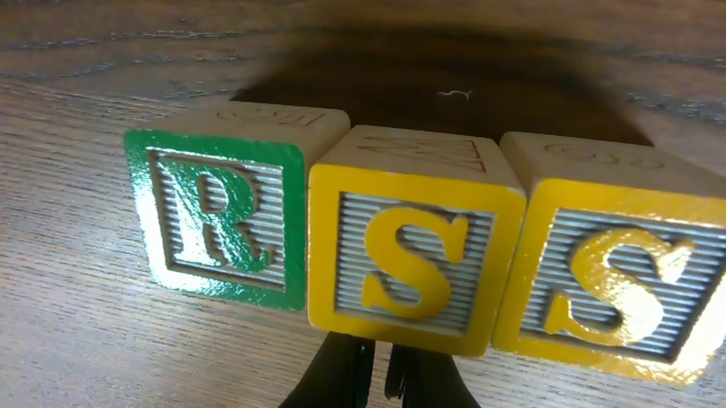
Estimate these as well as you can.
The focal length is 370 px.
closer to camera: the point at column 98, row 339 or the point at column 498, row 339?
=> The point at column 498, row 339.
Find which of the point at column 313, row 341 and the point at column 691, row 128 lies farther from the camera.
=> The point at column 313, row 341.
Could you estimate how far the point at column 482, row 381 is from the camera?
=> 4.0 in.
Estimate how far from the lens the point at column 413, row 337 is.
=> 2.4 in.
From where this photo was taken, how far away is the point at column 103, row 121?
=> 3.6 in.
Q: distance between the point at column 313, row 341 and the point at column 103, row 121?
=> 3.2 in.
